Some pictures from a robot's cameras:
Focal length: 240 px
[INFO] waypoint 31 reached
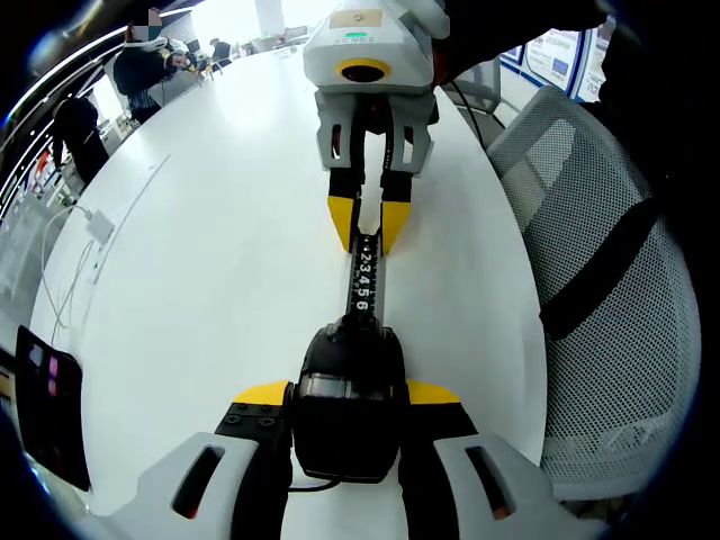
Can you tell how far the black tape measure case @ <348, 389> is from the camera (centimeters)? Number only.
7.4
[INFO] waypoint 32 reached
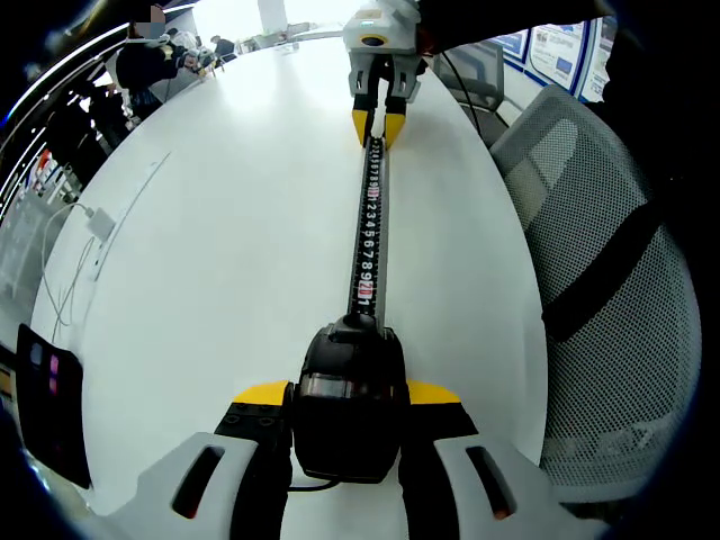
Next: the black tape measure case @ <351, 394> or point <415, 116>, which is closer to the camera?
black tape measure case @ <351, 394>
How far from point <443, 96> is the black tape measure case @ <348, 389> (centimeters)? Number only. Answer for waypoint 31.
58.9
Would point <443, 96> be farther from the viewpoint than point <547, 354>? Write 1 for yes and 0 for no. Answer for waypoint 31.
1
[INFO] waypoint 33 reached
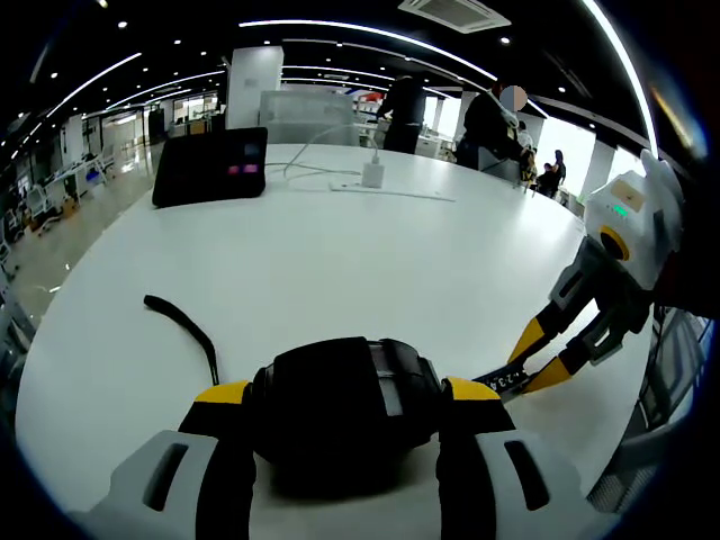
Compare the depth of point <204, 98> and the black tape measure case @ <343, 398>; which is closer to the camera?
black tape measure case @ <343, 398>
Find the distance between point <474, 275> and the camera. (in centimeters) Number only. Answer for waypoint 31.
20.0
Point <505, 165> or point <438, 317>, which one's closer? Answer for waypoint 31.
point <438, 317>
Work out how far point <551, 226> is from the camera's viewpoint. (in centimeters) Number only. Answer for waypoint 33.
63.1
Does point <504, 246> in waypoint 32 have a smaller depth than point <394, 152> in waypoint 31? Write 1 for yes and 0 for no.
0
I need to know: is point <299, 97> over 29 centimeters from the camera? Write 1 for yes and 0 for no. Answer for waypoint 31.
1
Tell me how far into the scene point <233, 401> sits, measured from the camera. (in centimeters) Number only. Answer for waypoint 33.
7.6
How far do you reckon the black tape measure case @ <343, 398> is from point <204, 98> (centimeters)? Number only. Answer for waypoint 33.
630.7
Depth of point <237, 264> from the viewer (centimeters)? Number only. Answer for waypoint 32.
20.8
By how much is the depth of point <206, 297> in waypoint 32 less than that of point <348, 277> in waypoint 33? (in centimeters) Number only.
6.3
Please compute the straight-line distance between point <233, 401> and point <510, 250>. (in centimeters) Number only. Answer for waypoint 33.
47.1
